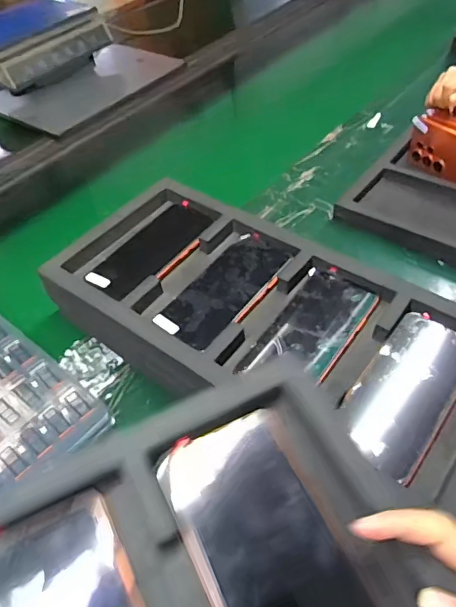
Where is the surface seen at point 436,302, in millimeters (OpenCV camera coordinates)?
(211, -1, 473)

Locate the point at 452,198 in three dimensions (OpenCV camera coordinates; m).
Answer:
(0.331, -0.155, 0.691)

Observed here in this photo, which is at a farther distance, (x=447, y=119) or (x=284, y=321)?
(x=447, y=119)

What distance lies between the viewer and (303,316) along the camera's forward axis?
1.584ft

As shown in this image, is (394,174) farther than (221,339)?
Yes

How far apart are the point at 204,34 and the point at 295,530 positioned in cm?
180.2

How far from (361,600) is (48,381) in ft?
1.322

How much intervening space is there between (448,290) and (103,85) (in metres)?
1.013

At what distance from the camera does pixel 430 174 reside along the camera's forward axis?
0.755 meters

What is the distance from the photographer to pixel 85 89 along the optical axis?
1.209m

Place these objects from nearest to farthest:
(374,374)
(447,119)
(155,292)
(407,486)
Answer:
(407,486) → (374,374) → (155,292) → (447,119)

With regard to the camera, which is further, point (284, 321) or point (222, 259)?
point (222, 259)

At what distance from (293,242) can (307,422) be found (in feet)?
0.975

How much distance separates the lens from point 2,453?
0.473 meters

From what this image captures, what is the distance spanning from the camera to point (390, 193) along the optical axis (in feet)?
2.326

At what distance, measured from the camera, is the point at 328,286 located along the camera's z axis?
1.680 ft

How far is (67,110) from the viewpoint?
1211 mm

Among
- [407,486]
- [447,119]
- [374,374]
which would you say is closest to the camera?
[407,486]

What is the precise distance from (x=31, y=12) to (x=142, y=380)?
1.258 meters

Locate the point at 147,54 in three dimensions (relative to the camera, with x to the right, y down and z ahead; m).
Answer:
(-0.204, -0.630, 1.183)

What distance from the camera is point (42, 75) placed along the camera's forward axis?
110.4 centimetres

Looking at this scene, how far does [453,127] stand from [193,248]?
0.447 m

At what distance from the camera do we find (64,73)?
1154mm
